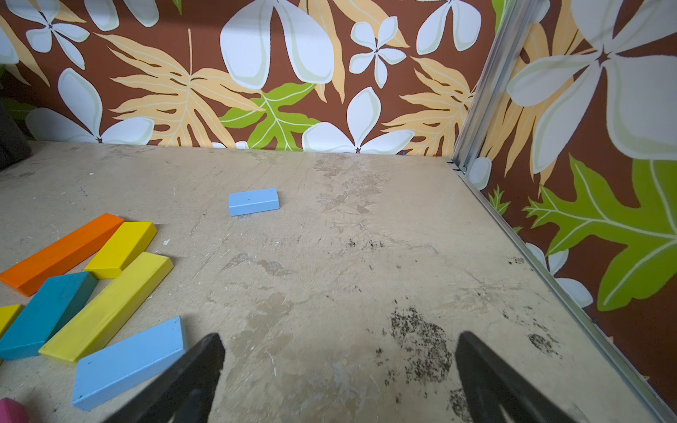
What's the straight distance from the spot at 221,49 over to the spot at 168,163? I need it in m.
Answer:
0.196
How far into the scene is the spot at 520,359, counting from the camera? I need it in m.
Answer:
0.195
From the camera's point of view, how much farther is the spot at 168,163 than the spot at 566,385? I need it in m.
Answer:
0.205
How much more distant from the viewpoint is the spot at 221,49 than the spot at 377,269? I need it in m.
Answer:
0.137
